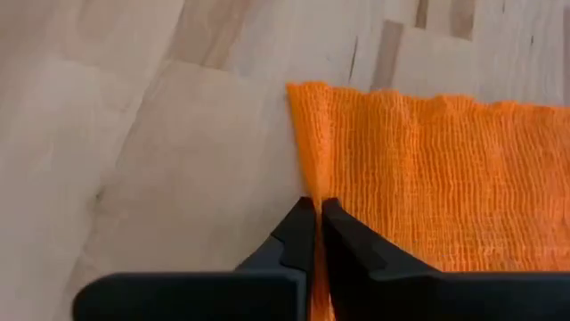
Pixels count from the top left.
Prompt: Work out which of the spot at column 361, row 28 and the spot at column 110, row 270 is closer to the camera.
Response: spot at column 110, row 270

Prompt: How far is the spot at column 361, row 28 from the spot at column 288, row 111? Use centimeters. Leave out the unit.
Response: 4.6

Prompt: Is the spot at column 225, row 87 less than 20 centimetres away from where the picture was taken? Answer yes or no.
Response: Yes

Prompt: Tell me how far into the scene the spot at column 23, row 150 sits, measured from the camera. Use centimeters. Leave out the unit.
Response: 9.6

